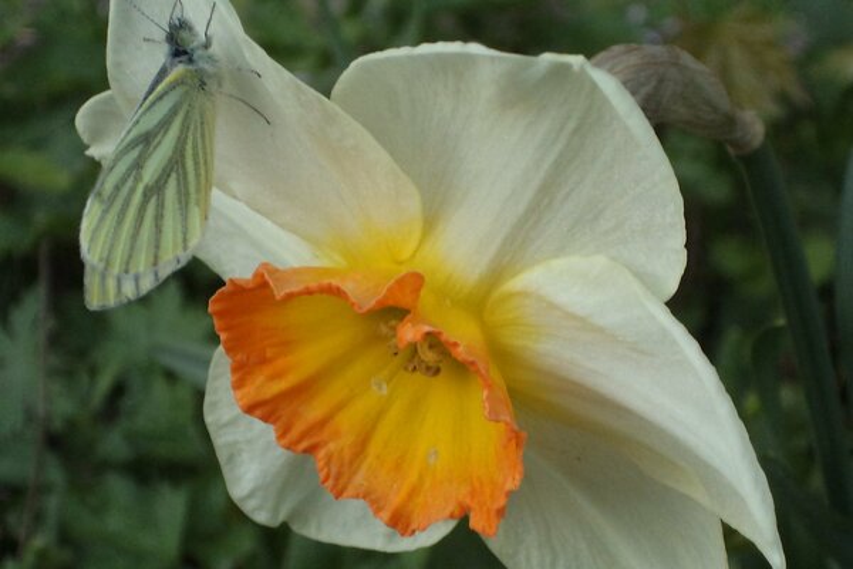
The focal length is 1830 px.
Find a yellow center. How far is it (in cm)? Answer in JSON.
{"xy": [373, 393], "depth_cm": 17.0}
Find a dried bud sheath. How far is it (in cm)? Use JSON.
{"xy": [681, 94], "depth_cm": 16.8}
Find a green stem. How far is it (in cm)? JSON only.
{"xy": [801, 322], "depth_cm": 18.3}
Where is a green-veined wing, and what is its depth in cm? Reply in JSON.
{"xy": [154, 179], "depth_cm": 17.6}
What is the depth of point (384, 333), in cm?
17.2
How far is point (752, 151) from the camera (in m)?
0.178
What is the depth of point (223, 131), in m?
0.171
